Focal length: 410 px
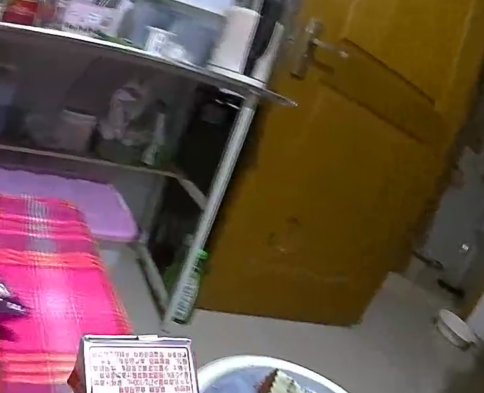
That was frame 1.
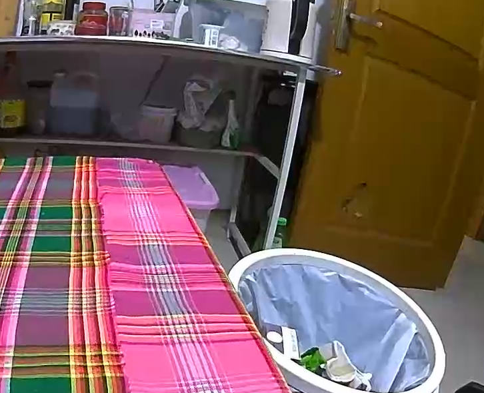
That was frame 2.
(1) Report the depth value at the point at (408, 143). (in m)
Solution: 1.382
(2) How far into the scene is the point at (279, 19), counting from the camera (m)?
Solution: 1.030
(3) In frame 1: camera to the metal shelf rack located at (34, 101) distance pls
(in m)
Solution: 1.102
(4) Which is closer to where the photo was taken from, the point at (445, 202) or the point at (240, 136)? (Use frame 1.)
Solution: point at (240, 136)
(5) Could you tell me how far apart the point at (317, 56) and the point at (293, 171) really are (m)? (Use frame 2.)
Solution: 0.396
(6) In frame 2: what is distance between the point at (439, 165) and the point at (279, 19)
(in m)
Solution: 0.832
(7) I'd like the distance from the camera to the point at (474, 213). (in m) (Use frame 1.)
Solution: 3.296
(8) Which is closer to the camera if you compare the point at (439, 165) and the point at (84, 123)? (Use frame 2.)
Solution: point at (84, 123)
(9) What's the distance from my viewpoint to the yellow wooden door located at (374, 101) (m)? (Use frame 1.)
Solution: 1.279
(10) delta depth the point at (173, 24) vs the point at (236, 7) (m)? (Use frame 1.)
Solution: 0.144
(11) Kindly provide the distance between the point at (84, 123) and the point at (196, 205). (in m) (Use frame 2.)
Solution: 0.503
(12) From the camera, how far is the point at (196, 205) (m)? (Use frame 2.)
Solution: 1.055
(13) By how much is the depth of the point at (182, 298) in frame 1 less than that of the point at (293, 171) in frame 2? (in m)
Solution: 0.222
